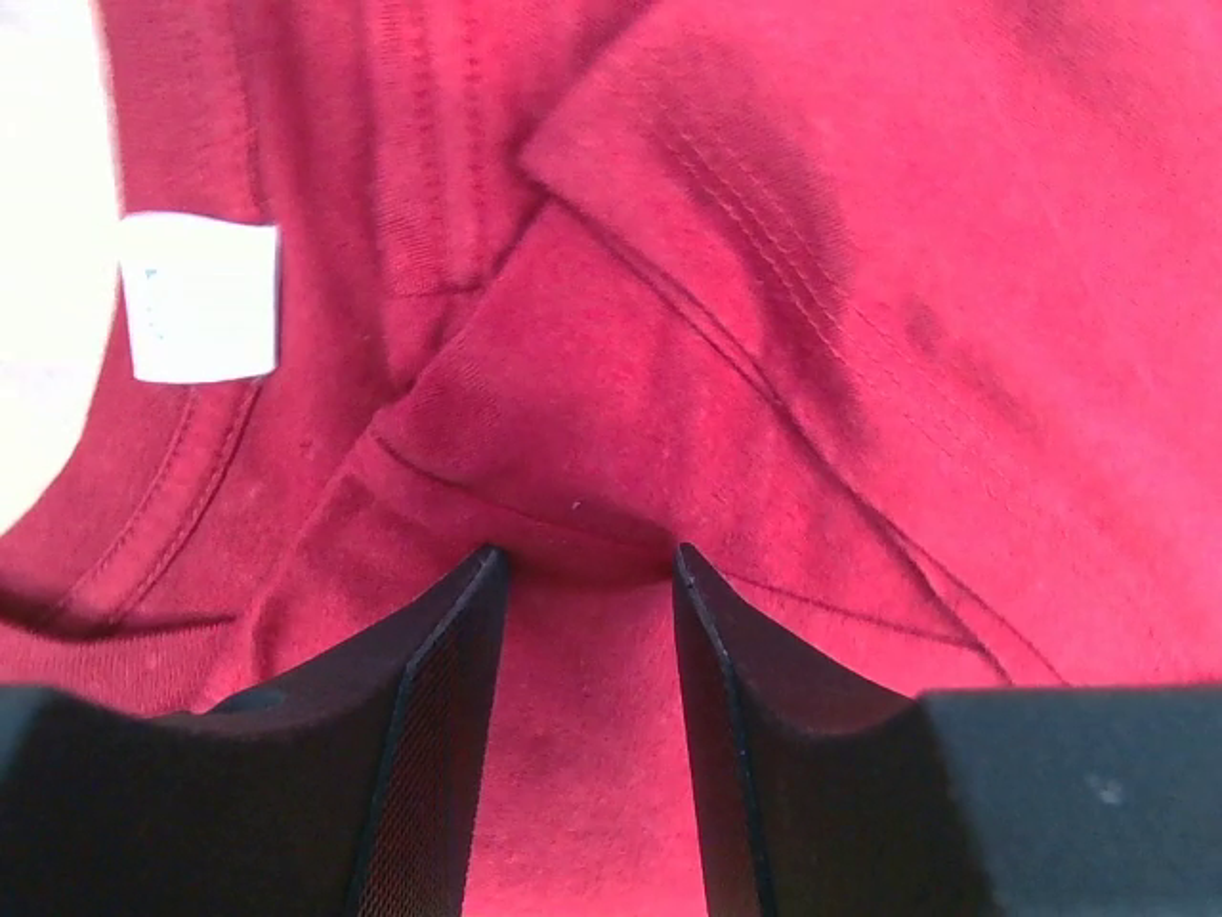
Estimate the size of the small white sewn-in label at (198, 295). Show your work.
Real size ≈ 2.9 cm
Edge pixels: (198, 216), (198, 383)
Apparent size = 383 - 216 = 167 px
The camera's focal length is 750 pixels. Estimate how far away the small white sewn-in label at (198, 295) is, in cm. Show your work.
Distance = focal length · real size / apparent size = 750 · 2.9 / 167 = 13.0 cm
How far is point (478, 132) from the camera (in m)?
0.129
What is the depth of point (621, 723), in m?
0.169
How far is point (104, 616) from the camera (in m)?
0.145
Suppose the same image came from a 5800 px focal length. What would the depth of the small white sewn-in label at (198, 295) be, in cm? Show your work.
Distance = focal length · real size / apparent size = 5800 · 2.9 / 167 = 100.7 cm
